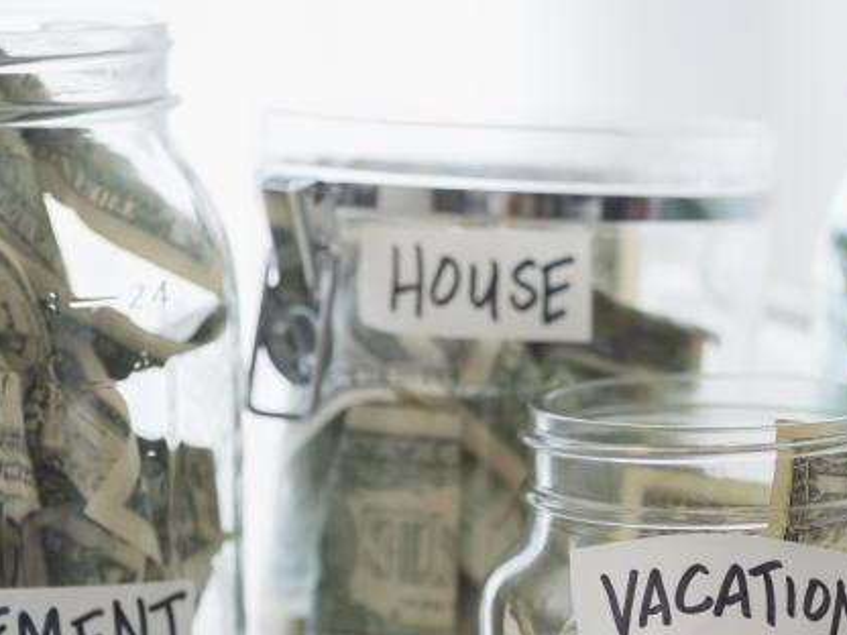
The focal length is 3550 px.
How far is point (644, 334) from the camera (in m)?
0.859
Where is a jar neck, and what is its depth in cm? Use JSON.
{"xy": [715, 454], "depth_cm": 76.3}
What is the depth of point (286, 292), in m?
0.868
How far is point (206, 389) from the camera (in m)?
0.821
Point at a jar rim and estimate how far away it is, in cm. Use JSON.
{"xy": [522, 153], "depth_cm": 85.7}
